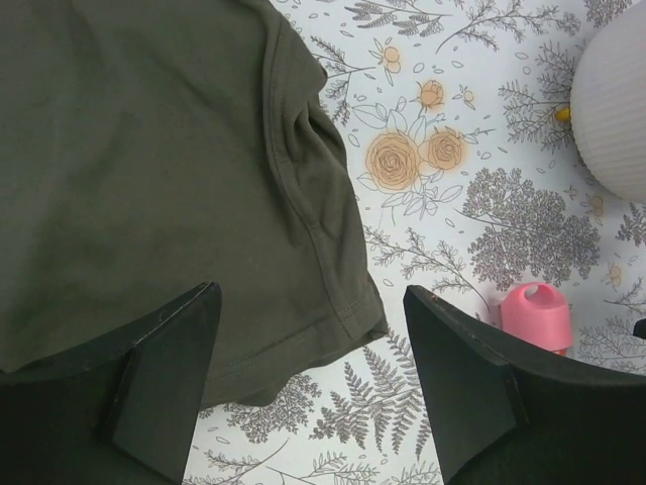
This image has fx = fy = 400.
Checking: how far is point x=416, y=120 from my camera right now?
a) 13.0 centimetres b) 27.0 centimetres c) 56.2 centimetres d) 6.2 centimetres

b) 27.0 centimetres

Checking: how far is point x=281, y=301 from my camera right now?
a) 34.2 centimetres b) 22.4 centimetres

b) 22.4 centimetres

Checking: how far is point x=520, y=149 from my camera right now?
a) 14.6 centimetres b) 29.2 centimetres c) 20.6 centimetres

b) 29.2 centimetres

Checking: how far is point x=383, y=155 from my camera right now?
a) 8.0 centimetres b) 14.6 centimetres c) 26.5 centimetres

c) 26.5 centimetres

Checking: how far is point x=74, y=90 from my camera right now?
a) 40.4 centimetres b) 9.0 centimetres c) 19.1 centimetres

c) 19.1 centimetres

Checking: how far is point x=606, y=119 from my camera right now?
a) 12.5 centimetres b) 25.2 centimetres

b) 25.2 centimetres

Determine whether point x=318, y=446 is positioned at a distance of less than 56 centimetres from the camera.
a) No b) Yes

b) Yes

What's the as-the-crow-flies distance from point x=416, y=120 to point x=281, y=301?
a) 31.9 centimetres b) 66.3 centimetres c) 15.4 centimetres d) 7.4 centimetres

c) 15.4 centimetres

